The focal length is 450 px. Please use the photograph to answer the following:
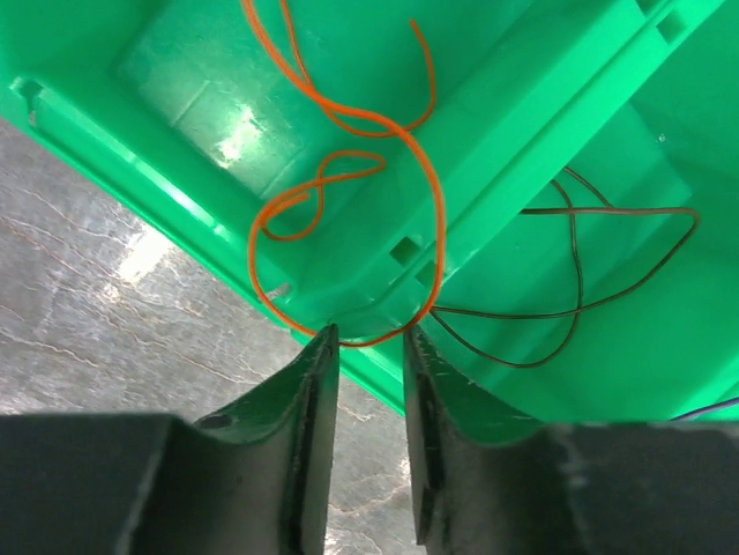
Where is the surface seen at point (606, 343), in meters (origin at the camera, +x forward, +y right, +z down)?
(0.197, 0.101, 0.029)

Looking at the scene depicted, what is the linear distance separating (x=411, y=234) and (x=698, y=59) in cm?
11.9

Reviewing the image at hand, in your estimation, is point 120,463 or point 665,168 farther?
point 665,168

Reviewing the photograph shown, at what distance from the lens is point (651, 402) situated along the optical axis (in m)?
0.165

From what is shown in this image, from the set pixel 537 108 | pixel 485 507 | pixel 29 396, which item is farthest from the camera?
pixel 29 396

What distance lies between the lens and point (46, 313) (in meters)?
0.186

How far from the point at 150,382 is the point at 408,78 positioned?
172mm

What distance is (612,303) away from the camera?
8.20 inches

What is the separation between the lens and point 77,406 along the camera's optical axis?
7.90 inches

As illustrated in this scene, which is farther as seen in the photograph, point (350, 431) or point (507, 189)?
point (350, 431)

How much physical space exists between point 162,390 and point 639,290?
0.723 ft

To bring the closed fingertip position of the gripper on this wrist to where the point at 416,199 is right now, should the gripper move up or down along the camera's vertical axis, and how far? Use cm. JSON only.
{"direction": "up", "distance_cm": 4.1}

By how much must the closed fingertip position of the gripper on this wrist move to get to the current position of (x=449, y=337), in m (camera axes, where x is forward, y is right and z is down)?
(0.069, 0.037, 0.009)

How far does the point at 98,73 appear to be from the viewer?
0.510ft

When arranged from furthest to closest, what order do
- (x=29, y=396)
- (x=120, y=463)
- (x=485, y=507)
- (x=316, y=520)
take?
(x=29, y=396) → (x=316, y=520) → (x=485, y=507) → (x=120, y=463)

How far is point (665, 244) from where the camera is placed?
0.209 meters

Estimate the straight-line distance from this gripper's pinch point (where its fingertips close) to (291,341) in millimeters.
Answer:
69

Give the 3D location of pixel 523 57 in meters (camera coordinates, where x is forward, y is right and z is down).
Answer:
(0.135, 0.044, -0.067)

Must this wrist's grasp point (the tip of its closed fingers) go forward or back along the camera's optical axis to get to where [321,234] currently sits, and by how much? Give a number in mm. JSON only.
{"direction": "forward", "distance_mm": 36}

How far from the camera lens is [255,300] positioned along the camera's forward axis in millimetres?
155

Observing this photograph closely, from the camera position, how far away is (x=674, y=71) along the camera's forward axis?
16.1 centimetres

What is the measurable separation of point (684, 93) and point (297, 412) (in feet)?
0.595

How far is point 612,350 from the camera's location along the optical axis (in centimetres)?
19.3

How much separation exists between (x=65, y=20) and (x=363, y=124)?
0.099 metres

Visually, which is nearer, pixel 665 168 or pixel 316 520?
pixel 316 520

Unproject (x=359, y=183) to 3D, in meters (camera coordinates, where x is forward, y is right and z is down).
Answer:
(0.186, -0.007, -0.039)

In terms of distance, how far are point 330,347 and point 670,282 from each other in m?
0.155
